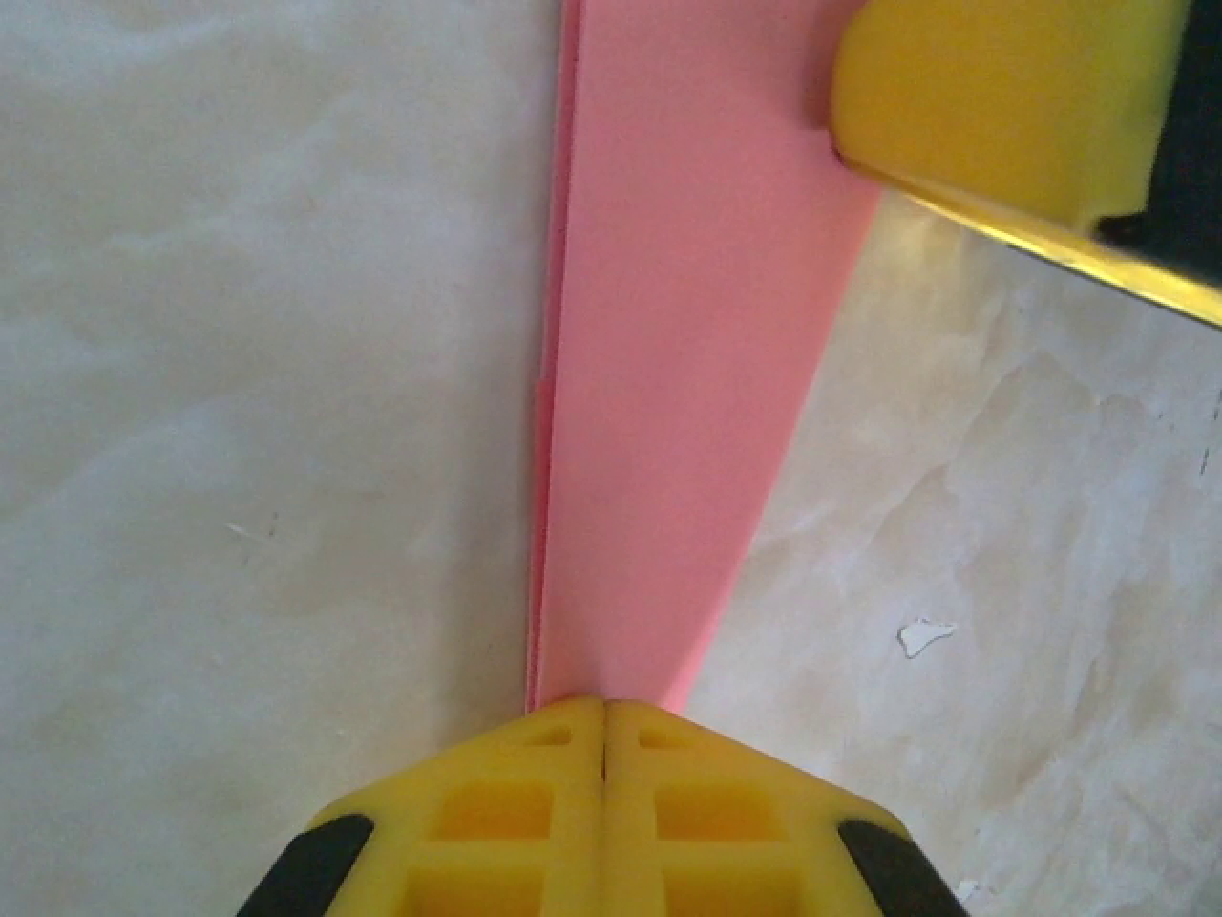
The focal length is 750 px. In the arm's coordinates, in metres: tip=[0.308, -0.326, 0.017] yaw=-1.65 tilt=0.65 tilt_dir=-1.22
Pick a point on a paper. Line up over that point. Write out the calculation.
Paper: pixel (669, 344)
Spot straight below the gripper: (594, 730)
Error right in the picture: about 0.008 m
Error up in the picture: about 0.049 m
Picture right, in the arm's axes = (cos(yaw), sin(yaw)) = (cos(-1.65), sin(-1.65)) = (-0.079, -0.997)
Picture up, in the arm's axes = (-sin(yaw), cos(yaw)) = (0.997, -0.079)
Move = error right * picture right + error up * picture up = 0.008 * (-0.079, -0.997) + 0.049 * (0.997, -0.079) = (0.048, -0.012) m
Target = tip + move = (0.308, -0.326) + (0.048, -0.012) = (0.356, -0.338) m
Distance to move = sqrt(0.048^2 + (-0.012)^2) = 0.049 m
Lined up before the move (within 0.02 m)? 0.049 >= 0.02, so no
